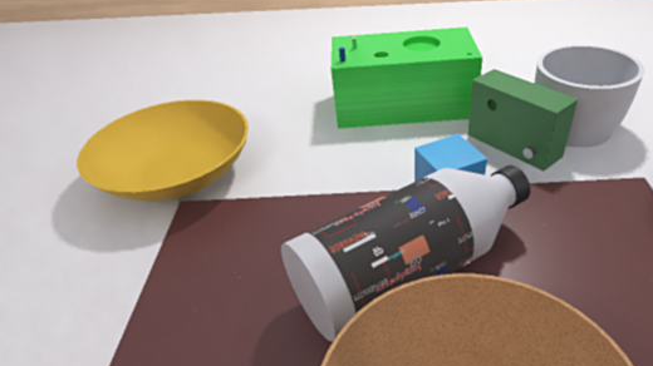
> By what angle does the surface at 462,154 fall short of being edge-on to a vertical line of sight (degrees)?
90°
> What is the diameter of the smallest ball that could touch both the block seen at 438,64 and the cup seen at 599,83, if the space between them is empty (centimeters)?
5 centimeters
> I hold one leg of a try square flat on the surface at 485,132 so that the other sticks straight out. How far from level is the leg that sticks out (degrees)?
0°
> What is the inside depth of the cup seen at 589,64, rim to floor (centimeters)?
6 centimeters
